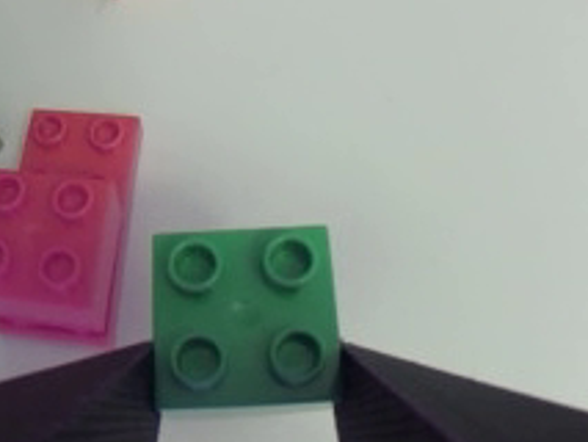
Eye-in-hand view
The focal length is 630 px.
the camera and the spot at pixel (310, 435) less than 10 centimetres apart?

No

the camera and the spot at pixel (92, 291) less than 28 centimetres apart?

Yes

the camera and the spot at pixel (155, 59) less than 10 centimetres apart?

No

